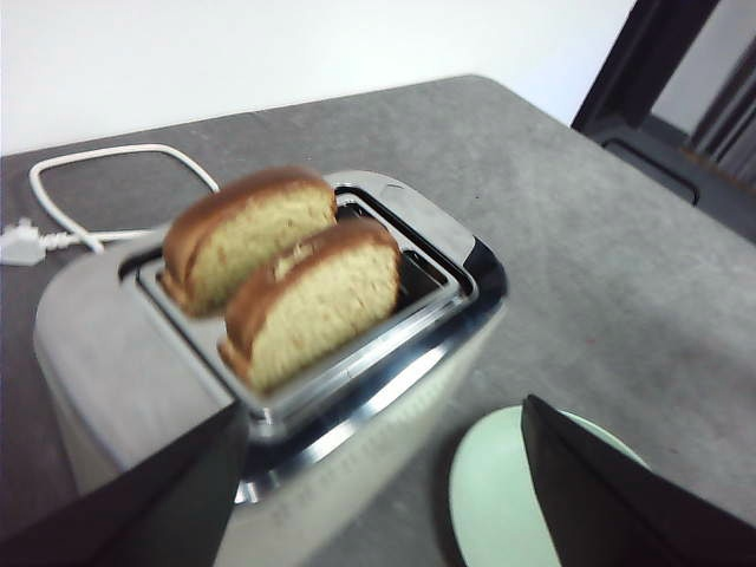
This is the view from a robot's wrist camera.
**Question:** If a printed copy of the photo were rotated by 180 degrees twice, where would the toaster be, left or right?
**Answer:** left

**Question:** Would a small rightward step of the gripper, as seen by the wrist camera, shrink its side-to-side gap to the toaster?
**Answer:** no

